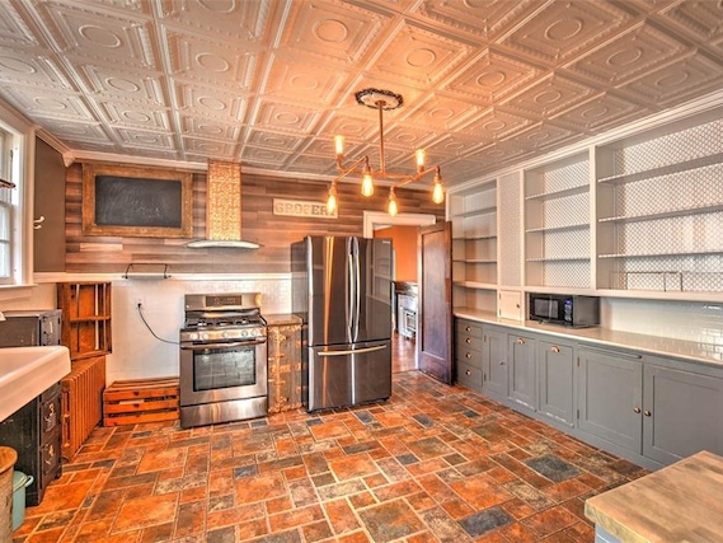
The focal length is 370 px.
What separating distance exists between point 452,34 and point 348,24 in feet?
1.80

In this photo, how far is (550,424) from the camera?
346 cm

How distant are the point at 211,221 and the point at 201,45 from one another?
2433 mm

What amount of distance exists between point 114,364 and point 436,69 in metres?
4.27

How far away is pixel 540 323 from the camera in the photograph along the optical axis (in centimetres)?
386

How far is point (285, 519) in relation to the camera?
88.5 inches

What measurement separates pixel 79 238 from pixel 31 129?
3.95 ft

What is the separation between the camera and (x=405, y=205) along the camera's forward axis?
5.42 metres

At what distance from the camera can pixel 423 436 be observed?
3.30 meters

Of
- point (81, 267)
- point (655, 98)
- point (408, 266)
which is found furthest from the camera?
point (408, 266)

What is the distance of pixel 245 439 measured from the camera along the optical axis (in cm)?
336

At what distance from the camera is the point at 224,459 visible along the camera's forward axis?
2.99m

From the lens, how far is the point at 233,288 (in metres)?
4.56

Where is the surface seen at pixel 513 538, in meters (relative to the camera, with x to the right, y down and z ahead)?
(0.85, 1.47, 2.02)

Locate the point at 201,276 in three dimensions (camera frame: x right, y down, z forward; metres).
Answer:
(-1.86, 0.06, 4.42)

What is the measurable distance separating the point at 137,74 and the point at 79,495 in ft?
9.03

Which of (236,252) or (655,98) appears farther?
(236,252)

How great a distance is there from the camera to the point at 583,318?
355 centimetres

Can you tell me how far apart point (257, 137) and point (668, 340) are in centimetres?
400

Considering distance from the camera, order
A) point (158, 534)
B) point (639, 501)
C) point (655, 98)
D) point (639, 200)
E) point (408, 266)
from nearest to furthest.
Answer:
point (639, 501) → point (158, 534) → point (655, 98) → point (639, 200) → point (408, 266)

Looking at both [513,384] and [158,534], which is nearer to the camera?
[158,534]

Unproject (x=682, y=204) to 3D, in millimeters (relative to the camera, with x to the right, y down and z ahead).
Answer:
(2705, -567, 3015)

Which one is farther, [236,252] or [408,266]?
[408,266]
